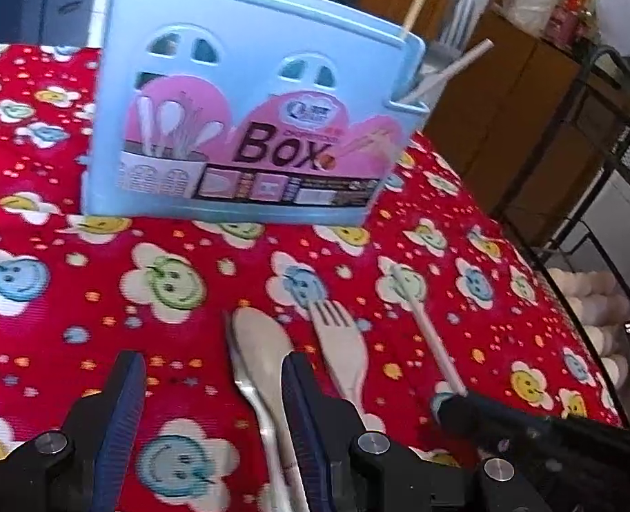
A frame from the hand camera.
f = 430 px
Operator: Verify: the fork at (339, 338) has smaller depth from the camera than point (311, 11).
Options: No | Yes
Robot: No
Operator: Verify: the chopstick at (429, 338) has smaller depth from the camera than the spoon at (261, 351).
Options: Yes | No
Robot: No
Operator: Verify: point (539, 265) has smaller depth from the camera than the box at (245, 123).
Options: Yes | No
Robot: No
Operator: Verify: point (544, 61) has smaller depth from the camera than point (544, 340).
Options: No | Yes
Robot: No
Operator: Verify: point (101, 238) has smaller depth from the camera than point (341, 157).
Options: No | Yes
Robot: Yes
Operator: From the camera, how far is point (157, 269)?
Options: 0.10 meters | 0.19 meters | 0.75 meters | 0.38 meters
Robot: 0.19 meters
Operator: Could you work out the distance between the spoon at (261, 351) and point (311, 11)?
Options: 0.15 meters | 0.07 meters
Robot: 0.15 meters
Operator: How distant is point (101, 238) from the fork at (339, 338)?
Options: 0.13 meters | 0.23 meters | 0.07 meters | 0.43 meters
Robot: 0.13 meters
